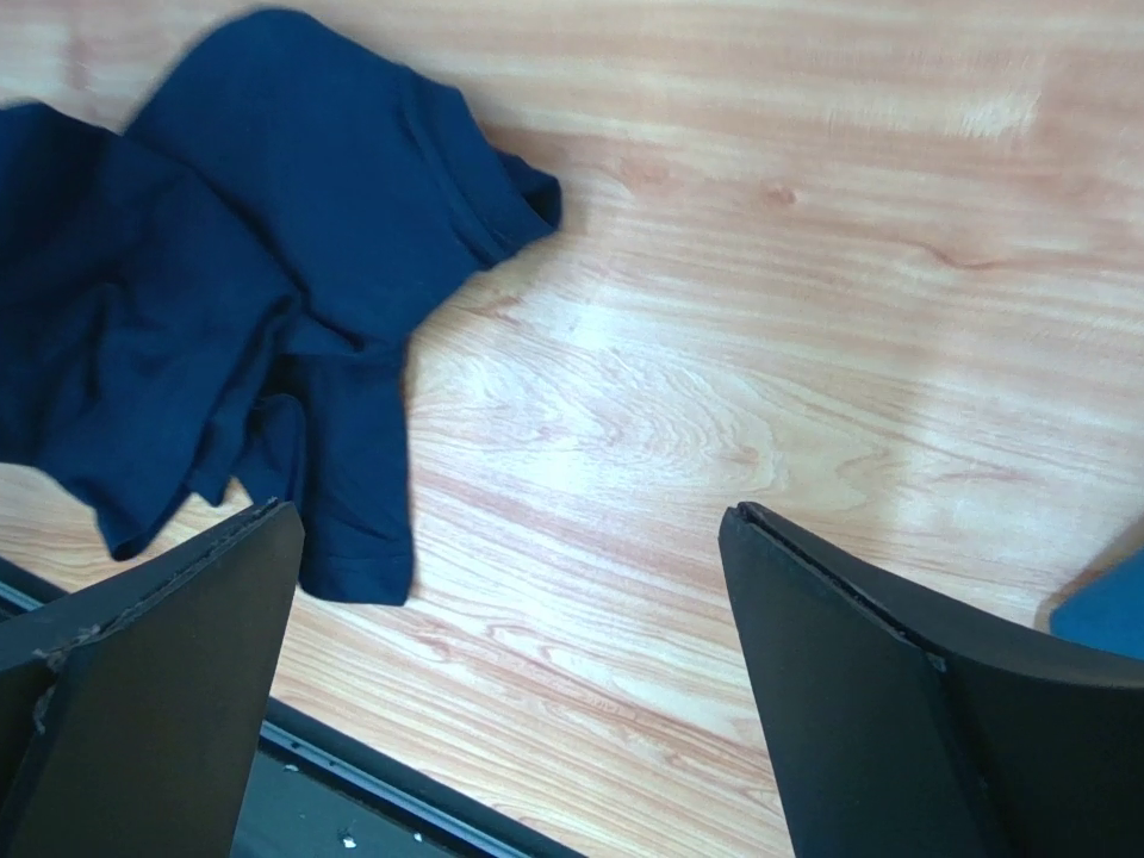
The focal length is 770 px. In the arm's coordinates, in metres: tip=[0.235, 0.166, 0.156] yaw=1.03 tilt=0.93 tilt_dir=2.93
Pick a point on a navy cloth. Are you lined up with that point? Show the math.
Navy cloth: pixel (70, 299)
Spot straight below the gripper: (671, 465)
Error right in the picture: about -0.252 m
Error up in the picture: about 0.072 m
Picture right, in the arm's axes = (cos(yaw), sin(yaw)) = (cos(1.03), sin(1.03)) = (0.515, 0.857)
Picture up, in the arm's axes = (-sin(yaw), cos(yaw)) = (-0.857, 0.515)
Move = error right * picture right + error up * picture up = -0.252 * (0.515, 0.857) + 0.072 * (-0.857, 0.515) = (-0.191, -0.179) m
Goal = tip + move = (0.235, 0.166) + (-0.191, -0.179) = (0.044, -0.013) m
Distance to move = sqrt((-0.191)^2 + (-0.179)^2) = 0.262 m
Lined up (within 0.02 m)? 0.262 >= 0.02, so no
